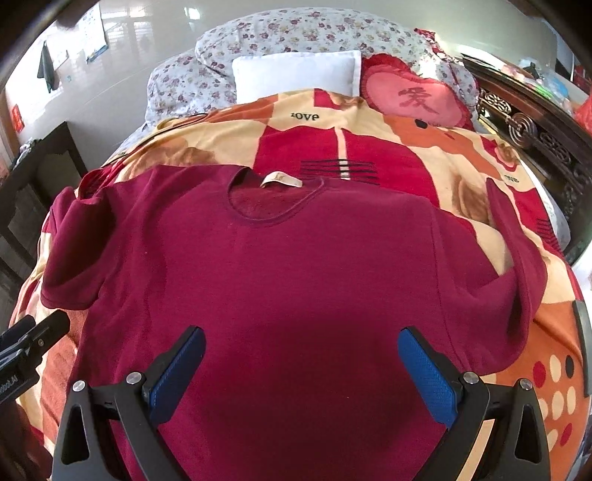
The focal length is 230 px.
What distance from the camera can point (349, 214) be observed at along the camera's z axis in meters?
0.187

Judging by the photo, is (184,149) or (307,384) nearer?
(307,384)

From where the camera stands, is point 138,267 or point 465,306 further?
point 138,267

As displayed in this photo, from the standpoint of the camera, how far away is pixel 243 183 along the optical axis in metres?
0.258

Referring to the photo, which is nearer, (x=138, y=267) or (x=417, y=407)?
(x=417, y=407)

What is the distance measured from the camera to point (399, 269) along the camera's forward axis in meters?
0.154

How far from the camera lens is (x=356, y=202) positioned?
0.196 m

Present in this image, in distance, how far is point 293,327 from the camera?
14.4 centimetres

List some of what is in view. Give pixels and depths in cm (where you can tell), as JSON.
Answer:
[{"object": "pink heart-shaped cushion", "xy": [415, 100], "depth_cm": 55.1}, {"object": "floral quilt", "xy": [296, 31]}, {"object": "flowered blanket", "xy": [426, 155], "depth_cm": 32.2}, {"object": "pale label", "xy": [280, 180], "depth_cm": 25.1}, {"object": "white pillow", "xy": [296, 74], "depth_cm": 55.6}]

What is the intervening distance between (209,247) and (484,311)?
238mm

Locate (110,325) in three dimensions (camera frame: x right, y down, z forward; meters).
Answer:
(-0.185, 0.078, 0.161)

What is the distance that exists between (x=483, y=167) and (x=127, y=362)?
2.042 feet

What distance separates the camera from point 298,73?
555mm

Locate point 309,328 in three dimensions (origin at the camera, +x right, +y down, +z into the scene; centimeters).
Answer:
(0.9, 5.7, 14.2)

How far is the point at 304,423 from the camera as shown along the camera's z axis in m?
0.116

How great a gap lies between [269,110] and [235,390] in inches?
17.28

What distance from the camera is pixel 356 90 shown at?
60.2cm

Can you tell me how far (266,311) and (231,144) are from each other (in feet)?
0.935
